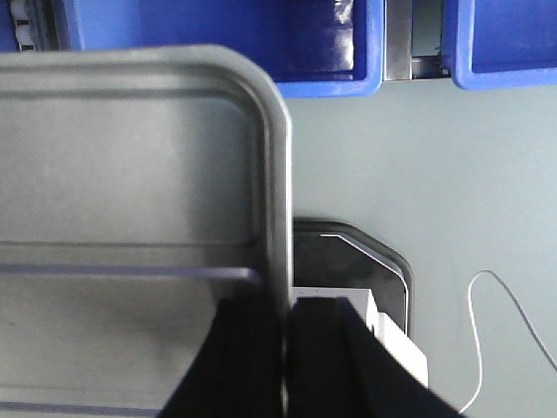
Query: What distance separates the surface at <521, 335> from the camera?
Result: Somewhere near 103.2 centimetres.
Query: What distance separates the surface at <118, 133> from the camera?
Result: Somewhere near 12.5 centimetres.
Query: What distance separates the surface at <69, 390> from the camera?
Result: Somewhere near 15.5 centimetres.
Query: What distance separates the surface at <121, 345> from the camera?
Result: Somewhere near 14.4 centimetres.
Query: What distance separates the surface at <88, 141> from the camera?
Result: Somewhere near 12.6 centimetres.
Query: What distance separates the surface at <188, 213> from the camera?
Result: Somewhere near 13.0 centimetres.
